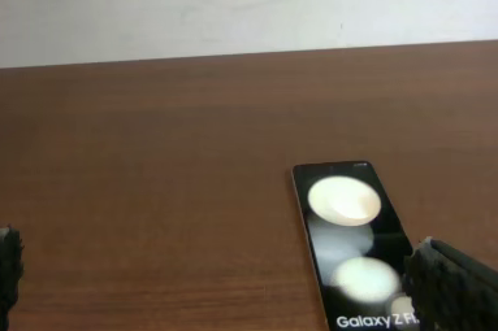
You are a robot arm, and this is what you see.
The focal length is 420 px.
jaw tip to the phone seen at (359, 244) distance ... 233 mm
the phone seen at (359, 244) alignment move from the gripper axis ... right by 97 mm, down by 145 mm
